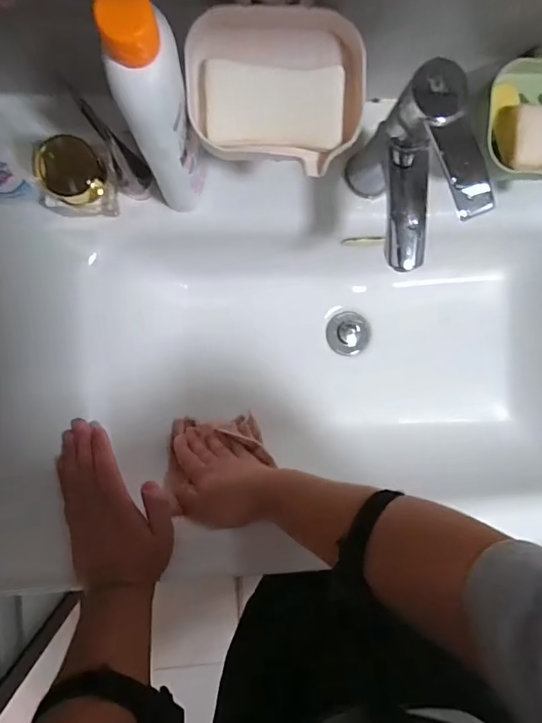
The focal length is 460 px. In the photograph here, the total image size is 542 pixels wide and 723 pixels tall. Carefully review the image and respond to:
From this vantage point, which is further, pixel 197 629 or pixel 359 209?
pixel 197 629

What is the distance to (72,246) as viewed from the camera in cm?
49.6

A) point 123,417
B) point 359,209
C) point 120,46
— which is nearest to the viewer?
point 120,46

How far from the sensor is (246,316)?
26.55 inches

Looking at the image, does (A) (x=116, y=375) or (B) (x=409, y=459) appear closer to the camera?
(A) (x=116, y=375)

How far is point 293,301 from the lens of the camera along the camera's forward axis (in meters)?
0.69

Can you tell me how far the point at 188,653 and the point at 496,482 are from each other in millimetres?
944

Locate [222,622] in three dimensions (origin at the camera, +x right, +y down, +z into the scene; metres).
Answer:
(-0.131, 0.705, 1.223)

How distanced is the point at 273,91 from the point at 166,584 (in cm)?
117.5

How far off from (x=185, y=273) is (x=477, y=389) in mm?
451

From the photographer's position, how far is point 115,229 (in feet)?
1.64

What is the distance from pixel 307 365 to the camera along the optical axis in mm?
720

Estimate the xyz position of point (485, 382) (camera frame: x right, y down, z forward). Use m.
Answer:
(0.316, 0.031, 0.672)

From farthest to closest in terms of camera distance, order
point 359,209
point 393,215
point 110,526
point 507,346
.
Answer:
point 507,346 > point 359,209 > point 110,526 > point 393,215

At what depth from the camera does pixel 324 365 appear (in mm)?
725

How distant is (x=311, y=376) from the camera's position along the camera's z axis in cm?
72.4

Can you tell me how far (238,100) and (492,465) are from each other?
1.900 feet

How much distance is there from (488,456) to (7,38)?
2.453ft

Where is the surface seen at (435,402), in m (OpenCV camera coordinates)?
(0.254, 0.063, 0.705)

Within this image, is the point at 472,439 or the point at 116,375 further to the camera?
the point at 472,439

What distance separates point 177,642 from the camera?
116.9 centimetres

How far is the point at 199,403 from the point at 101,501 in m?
0.22

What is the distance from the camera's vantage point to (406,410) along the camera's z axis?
0.72 meters
